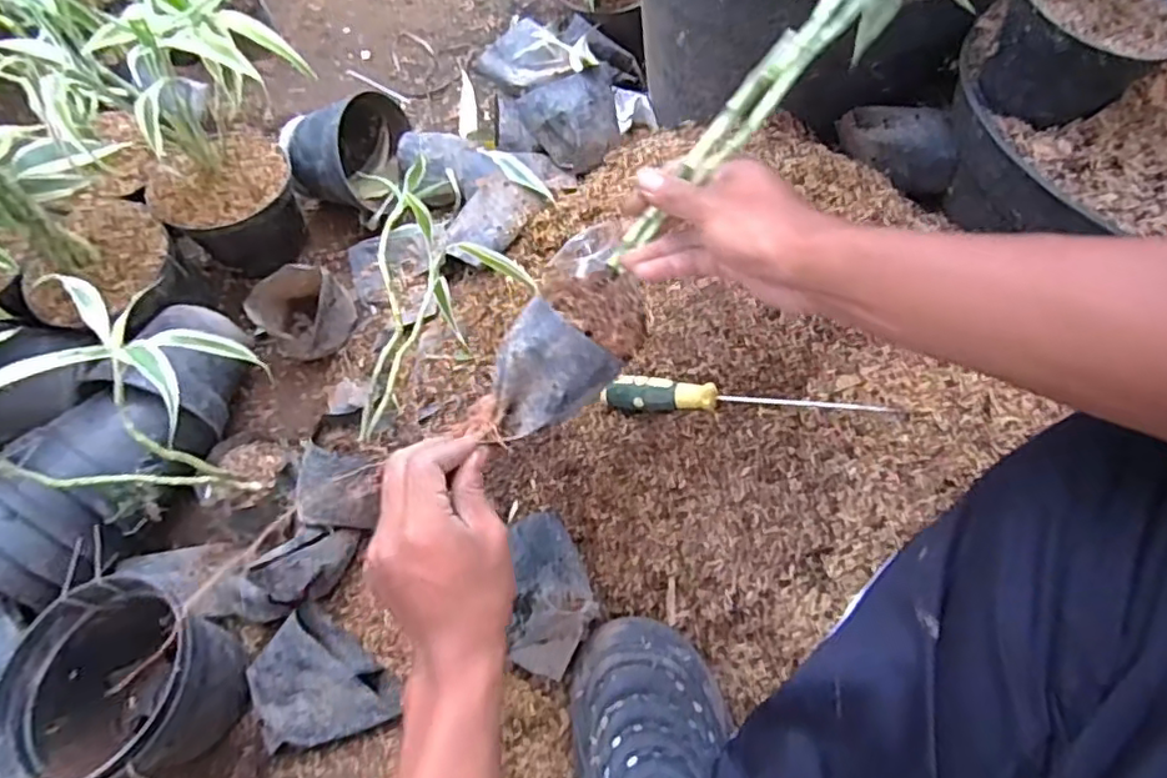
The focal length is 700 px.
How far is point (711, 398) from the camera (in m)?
0.539
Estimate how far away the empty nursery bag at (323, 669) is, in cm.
52.0
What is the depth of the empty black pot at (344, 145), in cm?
76.8
